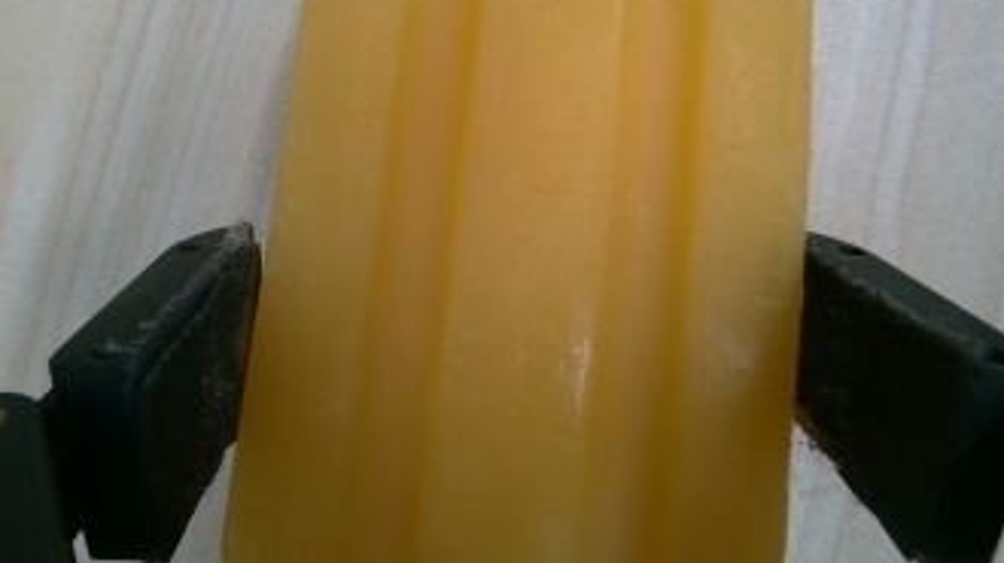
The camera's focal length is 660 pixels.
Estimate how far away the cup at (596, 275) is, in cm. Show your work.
Physical size ~ 6.3 cm
Opposite edges: (268, 255), (802, 289)
Size in pixels = sqrt((802 - 268)**2 + (289 - 255)**2) = 535 px
Distance from the camera = focal length * physical size / size in pixels = 660 * 6.3 / 535 = 7.8 cm
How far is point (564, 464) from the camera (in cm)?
7.3
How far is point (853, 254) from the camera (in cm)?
8.5
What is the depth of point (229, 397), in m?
0.082
